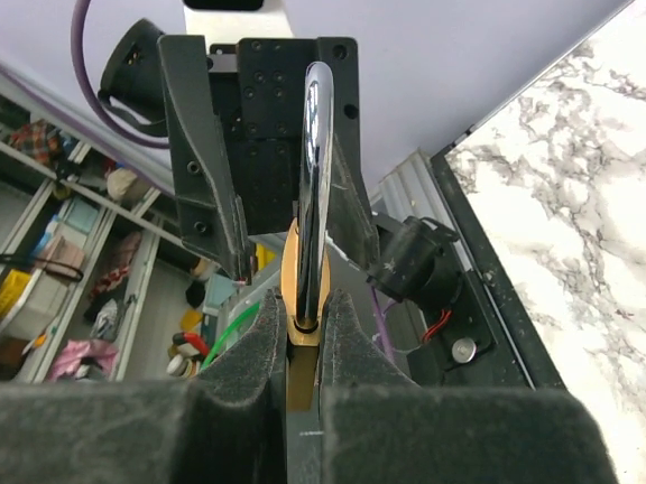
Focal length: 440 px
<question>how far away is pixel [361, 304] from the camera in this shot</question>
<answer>66 centimeters.</answer>
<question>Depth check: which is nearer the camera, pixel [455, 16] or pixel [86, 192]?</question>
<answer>Pixel [455, 16], by the look of it.</answer>
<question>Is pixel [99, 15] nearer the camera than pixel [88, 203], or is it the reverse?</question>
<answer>Pixel [99, 15] is in front.</answer>
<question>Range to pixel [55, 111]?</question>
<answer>62 centimeters, roughly.</answer>
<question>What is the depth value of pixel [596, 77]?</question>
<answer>The camera is 54 centimeters from pixel [596, 77].</answer>
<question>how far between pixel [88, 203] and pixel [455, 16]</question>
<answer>Roughly 243 centimeters.</answer>
